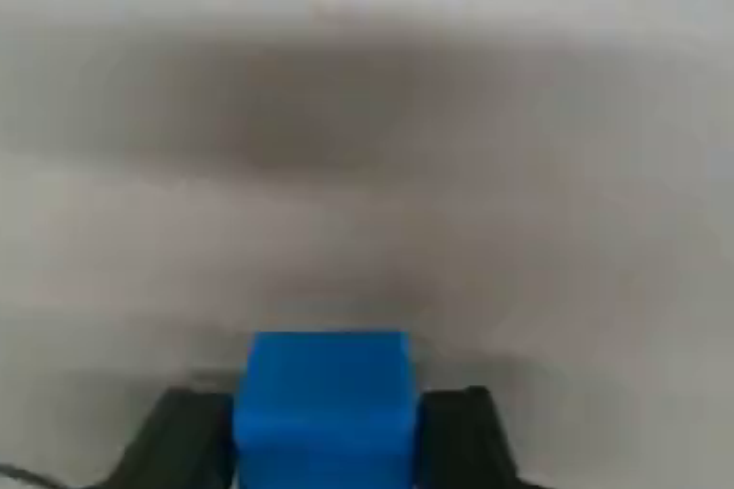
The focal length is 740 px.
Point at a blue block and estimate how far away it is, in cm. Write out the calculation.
Pixel: (324, 409)
Endpoints: (238, 448), (412, 448)
Span in the image = 412 − 238 = 174 px
True span ≈ 3.1 cm
Distance from the camera = focal length × true span / span in the image = 740 × 3.1 / 174 = 13.2 cm
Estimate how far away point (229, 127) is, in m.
0.157
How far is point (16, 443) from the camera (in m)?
0.176
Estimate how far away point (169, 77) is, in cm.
15.4
